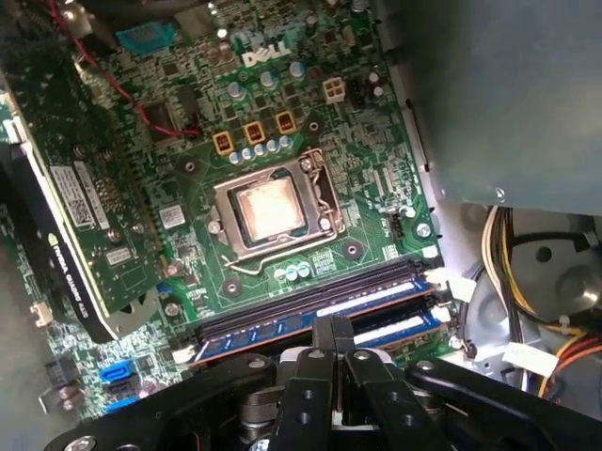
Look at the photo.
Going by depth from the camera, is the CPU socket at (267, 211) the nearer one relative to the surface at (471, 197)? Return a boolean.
false
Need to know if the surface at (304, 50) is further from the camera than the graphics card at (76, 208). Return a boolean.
true
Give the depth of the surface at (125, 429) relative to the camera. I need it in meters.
approx. 0.081 m
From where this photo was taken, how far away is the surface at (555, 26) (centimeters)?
approx. 9.6 cm
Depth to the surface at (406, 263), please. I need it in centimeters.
approx. 21.5 cm
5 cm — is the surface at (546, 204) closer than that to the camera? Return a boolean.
false
